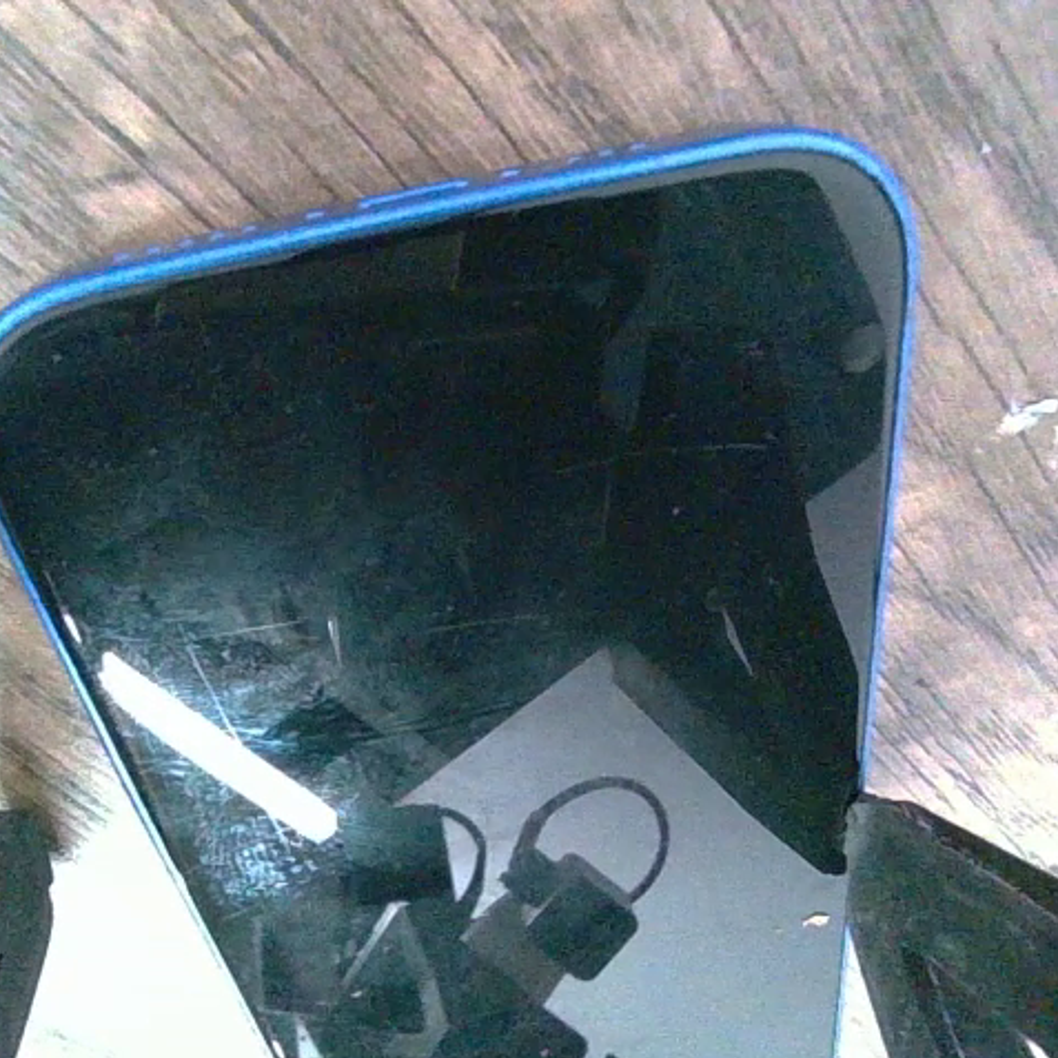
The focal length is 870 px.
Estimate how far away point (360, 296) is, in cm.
6.7
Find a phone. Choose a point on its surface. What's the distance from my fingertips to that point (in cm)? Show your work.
Where the fingertips would meet: pixel (447, 856), depth ~ 9.5 cm
Phone: pixel (444, 520), depth ~ 7.6 cm
Ahead = object depth - fingertip depth = 7.6 - 9.5 = -1.9 cm
Right of the fingertips ~ 0.0 cm
Down from the fingertips ~ -3.6 cm
Distance = sqrt(ahead**2 + right**2 + down**2) = sqrt((-1.9)**2 + 0.0**2 + (-3.6)**2) = 4.1 cm
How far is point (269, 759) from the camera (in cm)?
8.9
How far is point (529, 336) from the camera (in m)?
0.069
